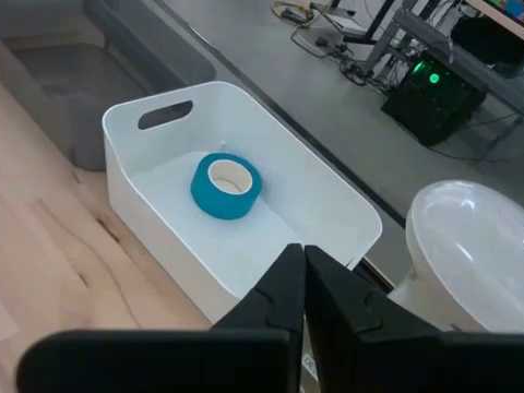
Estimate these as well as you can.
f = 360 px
> Where, right or left, would the white lamp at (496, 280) be in a top-bottom flipped copy of the picture?
Options: right | left
right
> Would the blue tape roll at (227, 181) take up less of the picture if it were relocated to the white lamp's position?
Options: yes | no
no
> Which direction should the blue tape roll be pushed, away from the camera or toward the camera, so it ends up the same distance from the lens as the white lamp?
Options: toward the camera | away from the camera
toward the camera
> If you covered the right half of this photo with your hand, would most of the white lamp still be visible?
Options: no | yes
no
